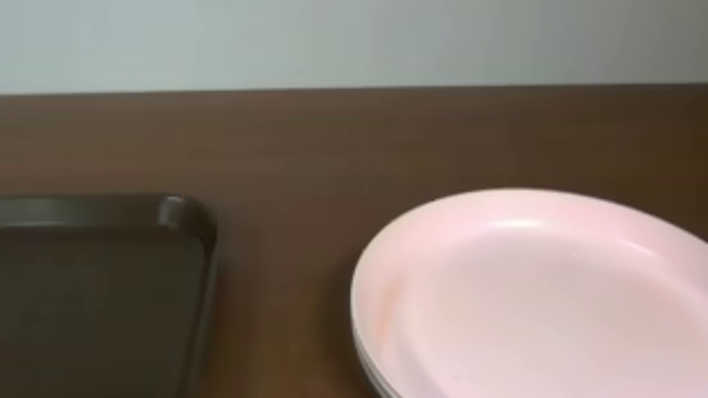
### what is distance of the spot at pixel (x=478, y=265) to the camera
approx. 390 millimeters

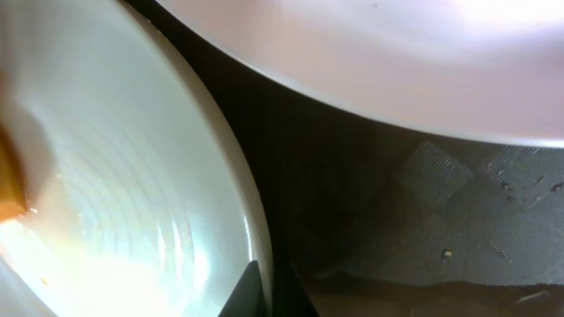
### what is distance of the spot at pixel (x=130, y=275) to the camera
approx. 126 millimeters

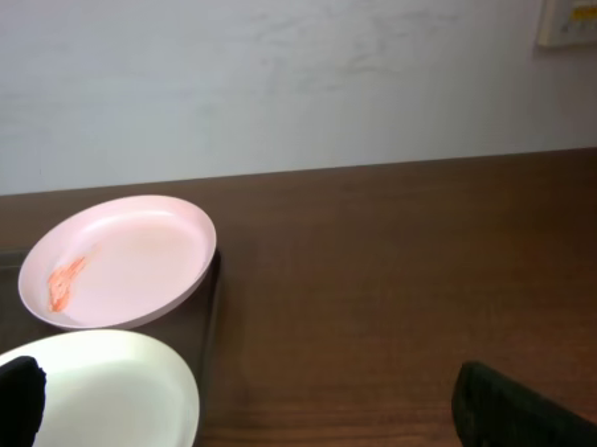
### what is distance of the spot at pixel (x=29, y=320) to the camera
approx. 370 millimeters

